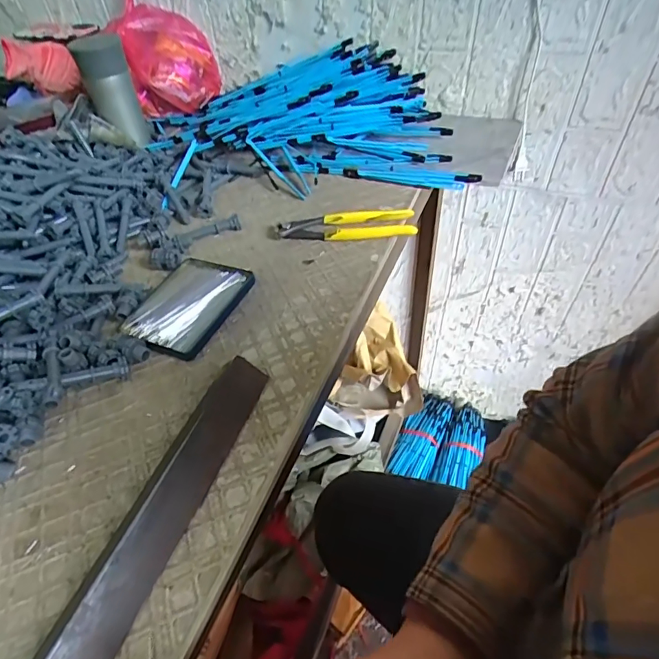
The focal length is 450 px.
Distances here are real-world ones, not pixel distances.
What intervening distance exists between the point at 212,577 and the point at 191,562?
0.063 ft

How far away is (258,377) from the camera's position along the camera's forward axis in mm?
398

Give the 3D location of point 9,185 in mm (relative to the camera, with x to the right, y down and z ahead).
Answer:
(-397, -178, 543)

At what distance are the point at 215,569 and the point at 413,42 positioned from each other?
0.739m

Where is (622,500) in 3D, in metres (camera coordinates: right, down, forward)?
(0.142, 0.084, 0.225)

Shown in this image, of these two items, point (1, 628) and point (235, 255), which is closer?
point (1, 628)

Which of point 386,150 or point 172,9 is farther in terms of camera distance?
point 172,9

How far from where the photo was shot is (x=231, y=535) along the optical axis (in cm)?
30.9

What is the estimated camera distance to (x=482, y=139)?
69.1 centimetres

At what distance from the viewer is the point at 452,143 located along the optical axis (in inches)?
26.90

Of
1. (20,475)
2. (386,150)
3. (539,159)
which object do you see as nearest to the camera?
(20,475)

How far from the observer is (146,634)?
269 mm

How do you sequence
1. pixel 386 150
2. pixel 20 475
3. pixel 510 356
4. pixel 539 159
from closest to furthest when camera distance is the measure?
1. pixel 20 475
2. pixel 386 150
3. pixel 539 159
4. pixel 510 356

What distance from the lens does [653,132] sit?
0.666m

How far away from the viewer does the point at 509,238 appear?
2.830 ft

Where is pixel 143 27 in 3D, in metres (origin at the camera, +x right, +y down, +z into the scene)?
(-0.310, -0.501, 0.748)

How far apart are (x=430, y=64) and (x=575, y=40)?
7.39 inches

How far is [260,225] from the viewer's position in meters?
0.575

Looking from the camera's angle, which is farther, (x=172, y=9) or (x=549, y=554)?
(x=172, y=9)

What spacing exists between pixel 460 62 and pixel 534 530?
651 millimetres

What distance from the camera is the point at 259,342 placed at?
0.438m

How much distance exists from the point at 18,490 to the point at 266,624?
2.388 ft

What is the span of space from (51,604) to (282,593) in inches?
28.39
